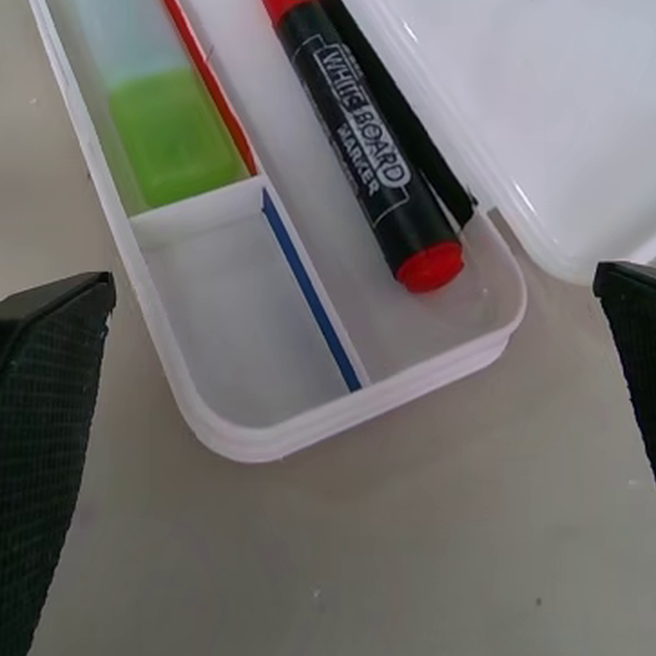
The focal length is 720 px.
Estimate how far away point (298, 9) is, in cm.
19.5
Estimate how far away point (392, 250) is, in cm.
16.4
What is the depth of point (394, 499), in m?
0.147
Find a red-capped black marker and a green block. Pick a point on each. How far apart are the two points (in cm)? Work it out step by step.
Red-capped black marker: pixel (414, 232), depth ≈ 16.1 cm
Green block: pixel (176, 138), depth ≈ 17.3 cm
Offset in the image plane ≈ 6.0 cm
Depth offset = 17.3 − 16.1 = 1.2 cm
Distance = √(offset in the image plane² + depth offset²) = √(6.0² + 1.2²) = 6.1 cm
